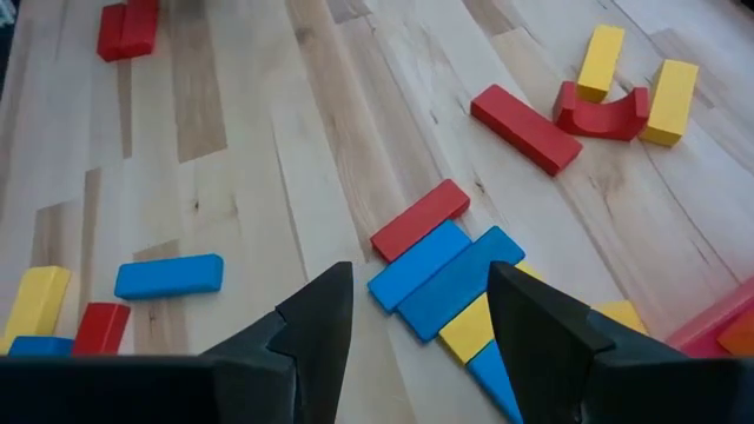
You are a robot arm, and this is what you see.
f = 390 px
If the image is revealed gradually from the bottom up, which of the yellow block at 663,133 or the red block at 443,204 appears last?
the yellow block
Looking at a see-through print of this image from behind, is the blue block at 420,263 to the left or right of the yellow block at 663,133?
right
If the yellow block at 663,133 and the blue block at 420,263 were packed in a box in reverse order from how the photo shows them, which side would the yellow block at 663,133 be on, left or right?
left
